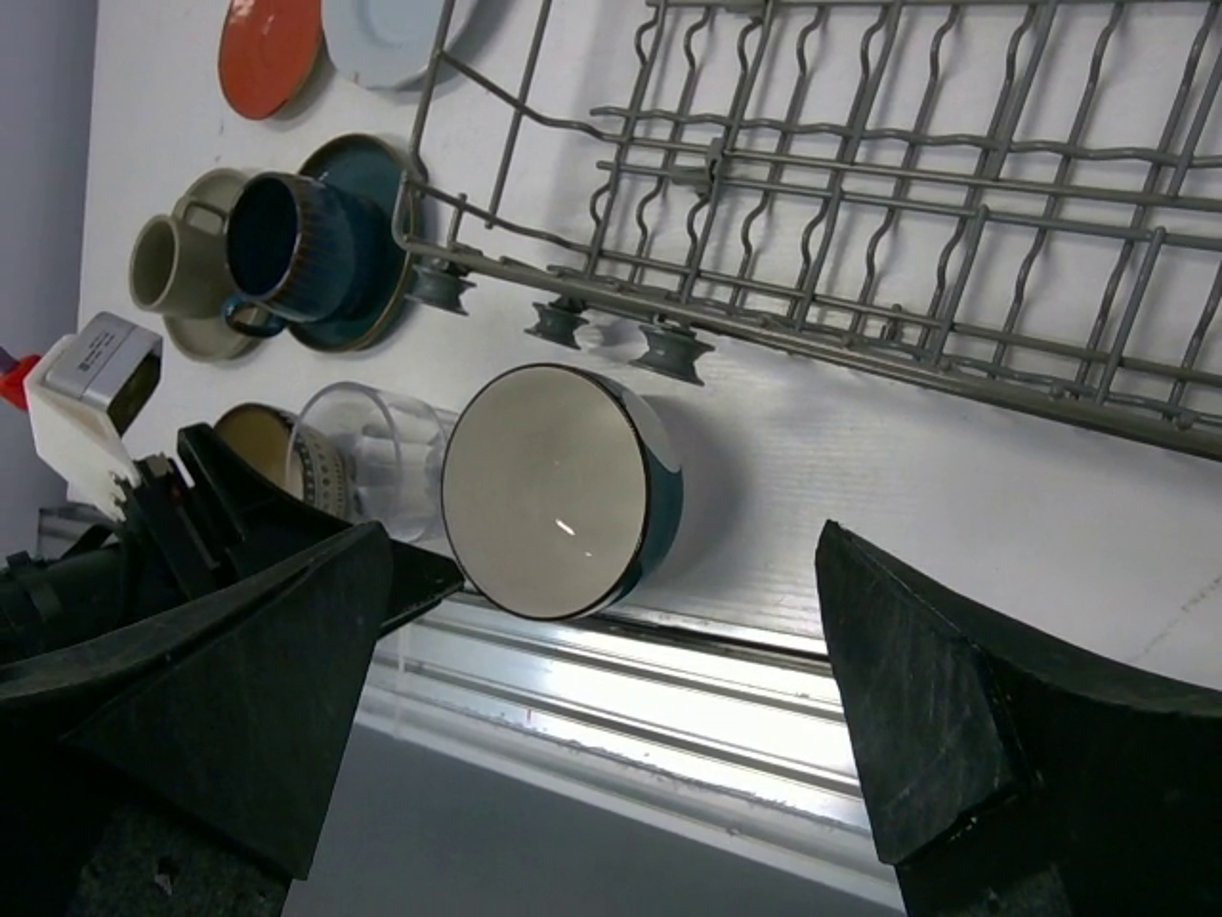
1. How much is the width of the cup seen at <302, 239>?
9.4 centimetres
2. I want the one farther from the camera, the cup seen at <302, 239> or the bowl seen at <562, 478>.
the cup
